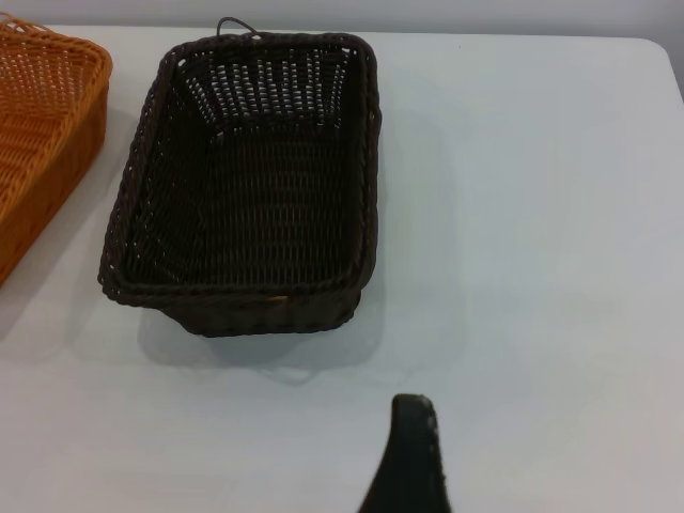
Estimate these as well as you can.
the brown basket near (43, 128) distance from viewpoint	670 mm
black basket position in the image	(257, 182)
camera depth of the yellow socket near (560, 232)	not in the image
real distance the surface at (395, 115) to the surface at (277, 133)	121 mm
